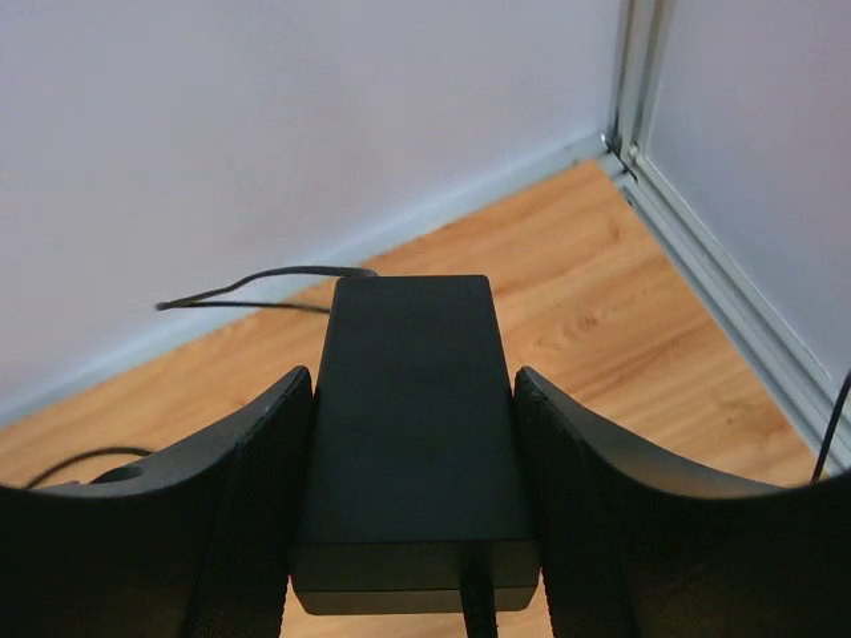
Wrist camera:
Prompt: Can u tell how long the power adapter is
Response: About 9.5 cm, I think.

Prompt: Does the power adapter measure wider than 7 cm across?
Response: no

